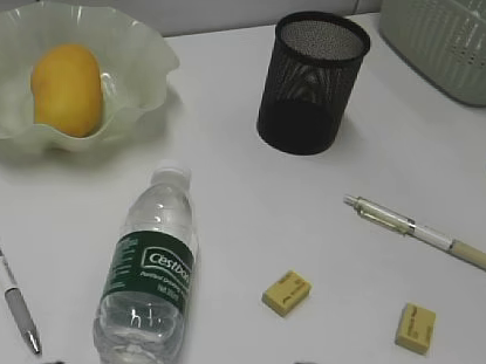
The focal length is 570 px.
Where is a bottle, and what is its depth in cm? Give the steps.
Location: (138, 324)
Edges: (114, 256), (191, 276)
Apparent size = √((191 - 114)² + (276 - 256)²) = 80 px
Actual size ≈ 5.4 cm
Distance from the camera = focal length × actual size / apparent size = 570 × 5.4 / 80 = 38.5 cm
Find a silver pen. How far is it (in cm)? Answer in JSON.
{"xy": [368, 210], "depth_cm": 48.7}
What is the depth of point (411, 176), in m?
0.529
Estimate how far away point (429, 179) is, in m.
0.527
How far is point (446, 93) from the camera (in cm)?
61.4
